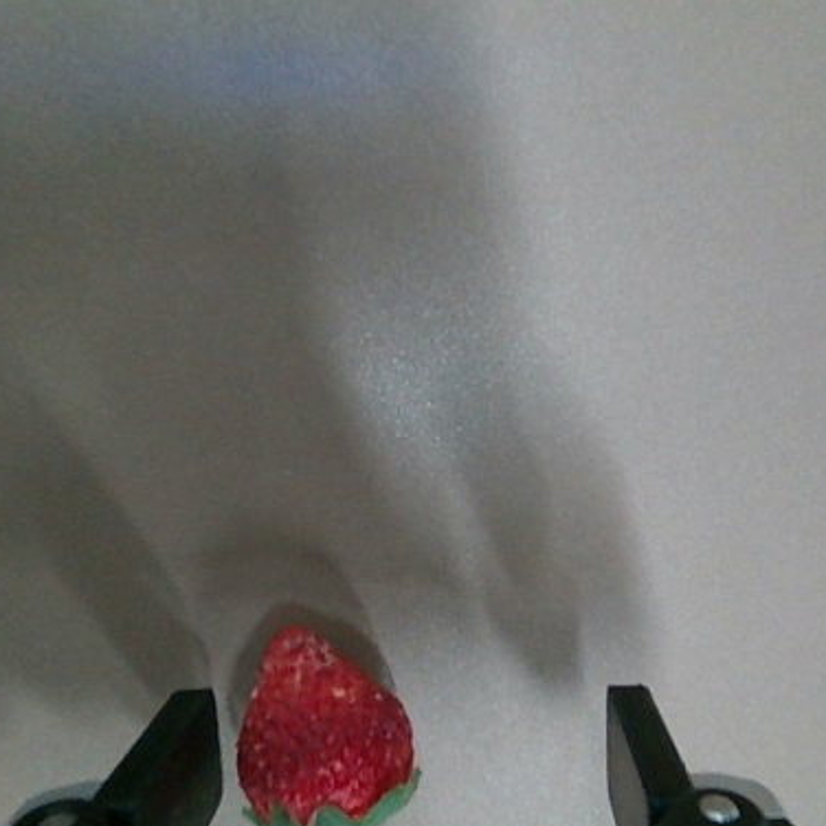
I'm about to grab the strawberry at 326,756. How wide is it? Roughly is fine.
Answer:
Around 3 centimetres.
Please tell me the depth of the strawberry at 326,756 as seen from the camera. Roughly is fine.
Answer:
Around 14 centimetres.
